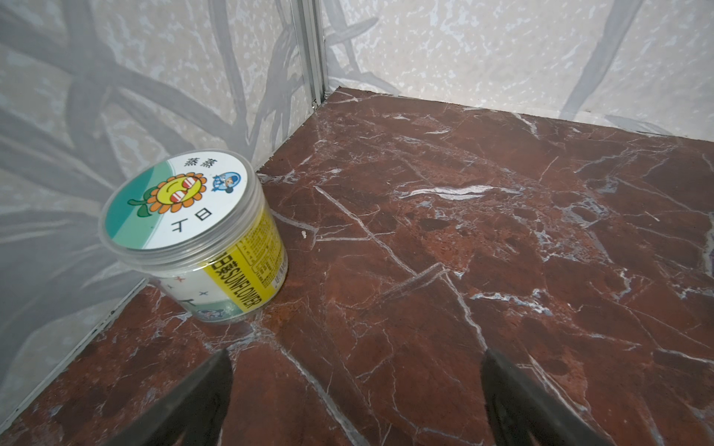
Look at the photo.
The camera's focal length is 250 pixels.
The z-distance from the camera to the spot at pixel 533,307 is 18.3 cm.
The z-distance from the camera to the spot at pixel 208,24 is 26.4 cm.
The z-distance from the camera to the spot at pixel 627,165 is 27.8 cm.
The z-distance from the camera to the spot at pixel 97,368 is 16.8 cm.
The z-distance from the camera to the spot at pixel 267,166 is 30.0 cm.
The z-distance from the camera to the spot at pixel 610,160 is 28.5 cm.
